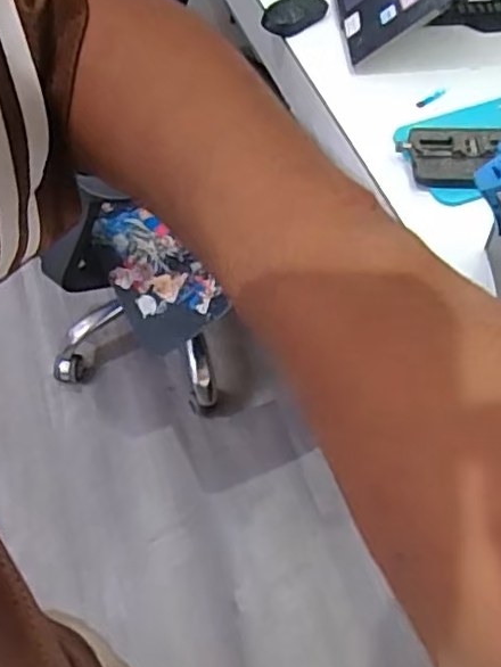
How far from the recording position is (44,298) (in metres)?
1.53

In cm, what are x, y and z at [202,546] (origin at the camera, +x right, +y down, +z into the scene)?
(-9.0, 39.1, 140.3)

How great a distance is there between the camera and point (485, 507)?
0.15 metres

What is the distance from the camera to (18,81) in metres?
0.26

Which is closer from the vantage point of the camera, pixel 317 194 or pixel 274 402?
pixel 317 194

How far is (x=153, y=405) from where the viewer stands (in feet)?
4.97

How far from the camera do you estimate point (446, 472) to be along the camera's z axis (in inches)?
6.20

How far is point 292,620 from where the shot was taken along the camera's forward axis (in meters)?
1.33

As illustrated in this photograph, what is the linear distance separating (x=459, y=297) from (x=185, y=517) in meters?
1.31

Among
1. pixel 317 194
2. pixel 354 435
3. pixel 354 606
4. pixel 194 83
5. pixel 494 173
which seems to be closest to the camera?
pixel 354 435

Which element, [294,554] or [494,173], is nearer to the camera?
[494,173]

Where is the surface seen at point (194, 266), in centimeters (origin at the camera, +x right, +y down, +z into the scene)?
(-8.6, -10.4, 108.9)

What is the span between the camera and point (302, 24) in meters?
0.96

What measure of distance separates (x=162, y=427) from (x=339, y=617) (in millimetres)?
483

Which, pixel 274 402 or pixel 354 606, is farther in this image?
pixel 274 402

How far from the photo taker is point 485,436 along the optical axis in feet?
0.51

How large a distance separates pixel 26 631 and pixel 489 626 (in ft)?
0.65

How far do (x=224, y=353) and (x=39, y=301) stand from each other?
41.6 cm

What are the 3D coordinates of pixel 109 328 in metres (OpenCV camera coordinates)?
(-0.295, -0.014, 1.518)

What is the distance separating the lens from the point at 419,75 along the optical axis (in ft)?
3.03

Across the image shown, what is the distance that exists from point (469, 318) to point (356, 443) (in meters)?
0.04

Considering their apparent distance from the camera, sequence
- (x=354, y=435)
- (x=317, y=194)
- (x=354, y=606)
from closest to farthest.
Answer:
(x=354, y=435) < (x=317, y=194) < (x=354, y=606)

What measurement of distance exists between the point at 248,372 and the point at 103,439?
327 millimetres
